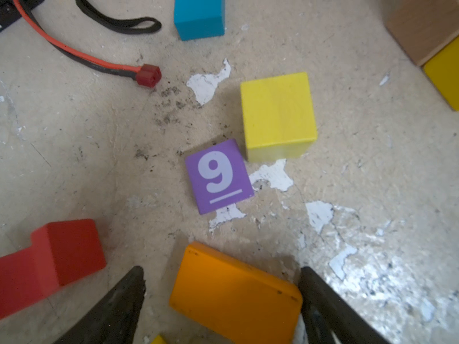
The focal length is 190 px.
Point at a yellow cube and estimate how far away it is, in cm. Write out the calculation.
Position in the image: (277, 116)
Edges: (243, 123), (314, 112)
Size in pixels = sqrt((314 - 243)**2 + (123 - 112)**2) = 72 px
Physical size ~ 3.0 cm
Distance = focal length * physical size / size in pixels = 190 * 3.0 / 72 = 7.9 cm
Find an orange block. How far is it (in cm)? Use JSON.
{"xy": [235, 294], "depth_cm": 8.9}
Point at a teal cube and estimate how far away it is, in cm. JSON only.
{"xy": [199, 17], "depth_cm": 11.6}
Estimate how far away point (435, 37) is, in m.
0.091
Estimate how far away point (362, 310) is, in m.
0.092
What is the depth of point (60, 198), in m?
0.130
